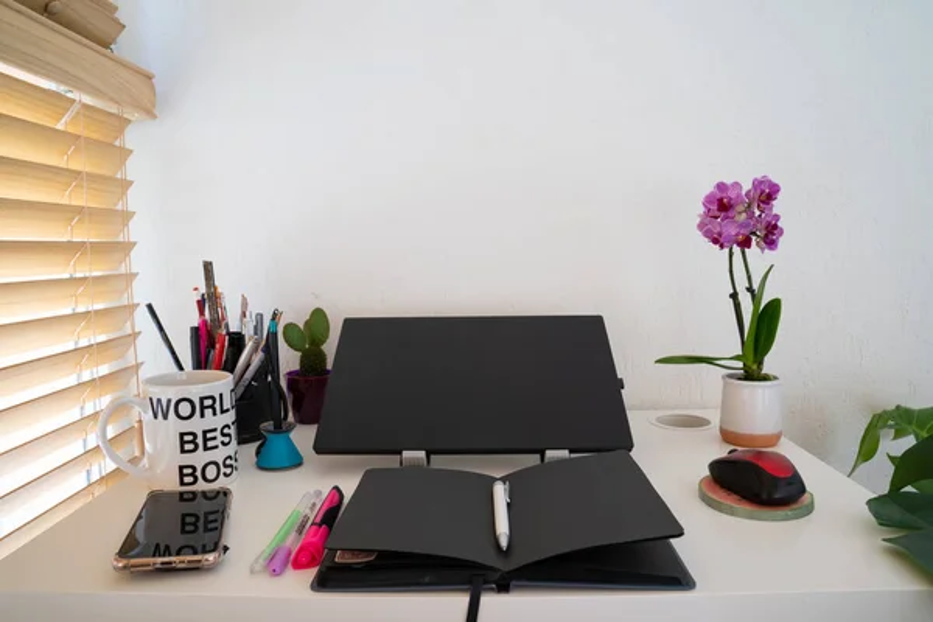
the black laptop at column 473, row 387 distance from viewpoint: 36 in
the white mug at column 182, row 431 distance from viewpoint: 31 in
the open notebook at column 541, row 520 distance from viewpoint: 26 in
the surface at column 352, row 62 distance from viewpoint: 42 in
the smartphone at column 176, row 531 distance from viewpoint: 26 in
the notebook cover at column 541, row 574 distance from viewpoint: 24 in
